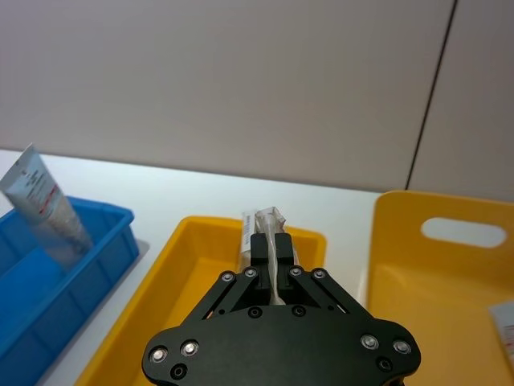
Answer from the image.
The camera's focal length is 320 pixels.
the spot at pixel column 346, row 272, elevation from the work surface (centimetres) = 0.0
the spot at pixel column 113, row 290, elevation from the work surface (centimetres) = 0.0
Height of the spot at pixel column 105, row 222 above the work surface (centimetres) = 5.1
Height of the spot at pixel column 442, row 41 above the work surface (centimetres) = 23.6
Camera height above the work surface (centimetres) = 34.0
